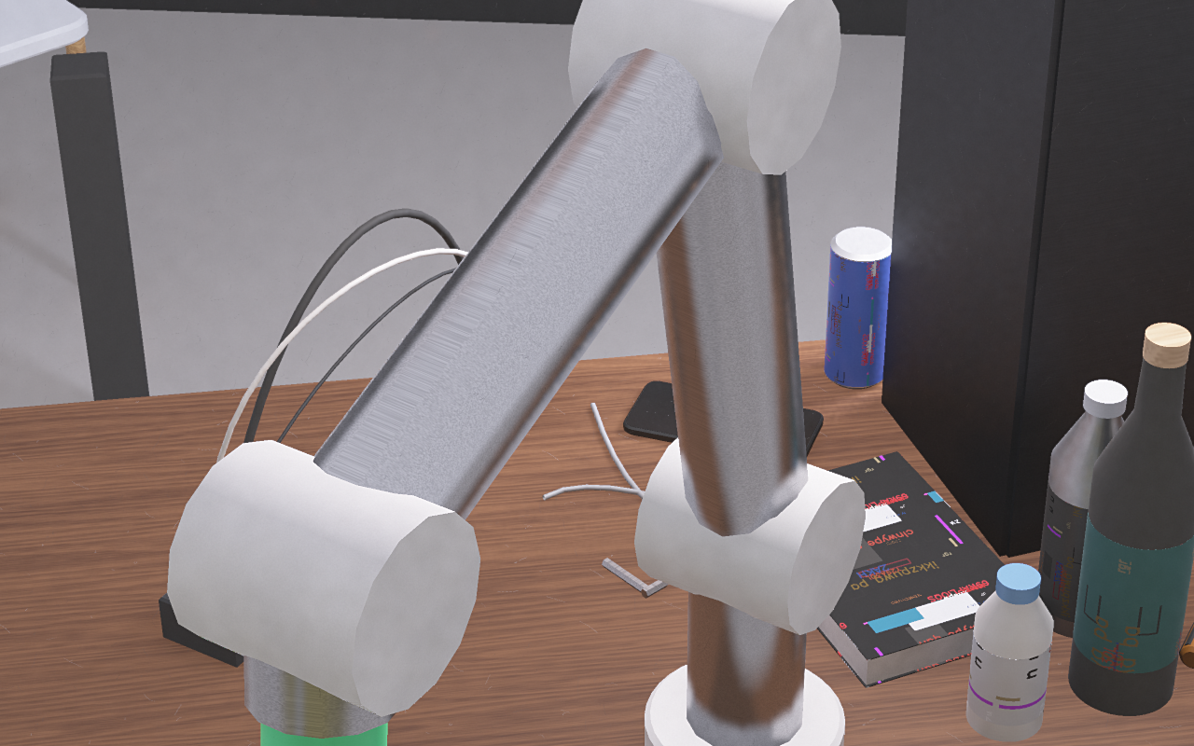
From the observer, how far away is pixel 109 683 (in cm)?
189.5

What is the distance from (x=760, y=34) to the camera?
1.392 metres

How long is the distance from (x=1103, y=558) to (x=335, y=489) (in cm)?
71.2

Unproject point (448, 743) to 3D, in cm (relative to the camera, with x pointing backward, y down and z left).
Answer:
(-183.8, 26.3, 10.6)

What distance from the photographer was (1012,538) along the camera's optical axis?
2003mm

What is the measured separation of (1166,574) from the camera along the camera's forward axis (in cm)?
178.9

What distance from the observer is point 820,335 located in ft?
12.416

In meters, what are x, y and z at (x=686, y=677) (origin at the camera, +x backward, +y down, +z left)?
(-1.843, 0.217, -0.063)

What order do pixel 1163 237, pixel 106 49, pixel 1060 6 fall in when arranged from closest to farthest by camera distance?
pixel 1060 6 < pixel 1163 237 < pixel 106 49

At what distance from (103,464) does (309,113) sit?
2.307m

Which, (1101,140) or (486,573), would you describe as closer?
(1101,140)

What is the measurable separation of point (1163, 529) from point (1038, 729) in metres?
0.183

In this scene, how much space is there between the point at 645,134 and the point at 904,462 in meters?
0.746

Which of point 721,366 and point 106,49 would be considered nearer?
point 721,366

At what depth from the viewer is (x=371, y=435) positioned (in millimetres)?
1298

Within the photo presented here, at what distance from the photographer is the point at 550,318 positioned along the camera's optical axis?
1342 mm

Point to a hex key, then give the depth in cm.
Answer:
(633, 580), 198.1 cm

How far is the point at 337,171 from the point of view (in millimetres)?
4205
